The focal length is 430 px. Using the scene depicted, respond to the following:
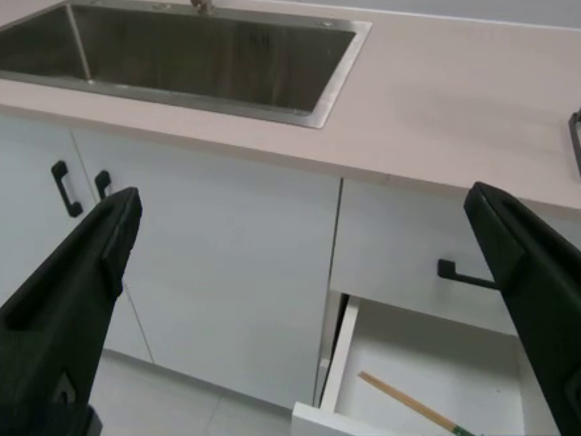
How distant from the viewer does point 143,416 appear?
0.968 meters

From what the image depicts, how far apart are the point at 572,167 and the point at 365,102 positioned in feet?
0.850

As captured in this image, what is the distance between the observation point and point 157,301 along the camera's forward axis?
791 mm

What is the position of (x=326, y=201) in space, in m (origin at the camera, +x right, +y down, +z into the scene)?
(0.043, -0.020, 0.537)

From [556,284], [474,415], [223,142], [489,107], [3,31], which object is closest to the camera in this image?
[556,284]

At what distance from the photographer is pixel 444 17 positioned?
906mm

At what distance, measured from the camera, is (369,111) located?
0.579 metres

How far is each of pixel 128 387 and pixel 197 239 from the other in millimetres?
572

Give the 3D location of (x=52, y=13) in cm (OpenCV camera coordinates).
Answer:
(-49.9, -42.5, 88.6)

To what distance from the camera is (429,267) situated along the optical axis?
56.1 cm

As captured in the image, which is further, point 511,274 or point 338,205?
point 338,205

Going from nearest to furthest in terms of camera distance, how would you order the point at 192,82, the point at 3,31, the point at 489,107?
the point at 489,107 < the point at 3,31 < the point at 192,82

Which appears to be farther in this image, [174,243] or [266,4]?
[266,4]

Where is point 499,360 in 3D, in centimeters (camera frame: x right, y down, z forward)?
(36.3, 24.8, 75.9)

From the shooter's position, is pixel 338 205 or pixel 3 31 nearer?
pixel 338 205

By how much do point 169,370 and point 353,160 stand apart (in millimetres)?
792

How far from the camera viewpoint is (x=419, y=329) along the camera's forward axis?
79.5 cm

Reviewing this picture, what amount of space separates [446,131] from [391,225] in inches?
5.35

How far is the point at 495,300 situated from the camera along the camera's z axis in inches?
22.28

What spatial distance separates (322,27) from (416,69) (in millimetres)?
232

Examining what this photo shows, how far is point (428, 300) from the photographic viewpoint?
23.59 inches

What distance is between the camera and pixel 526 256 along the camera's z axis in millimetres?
105

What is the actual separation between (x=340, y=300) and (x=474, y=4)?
2.155 ft
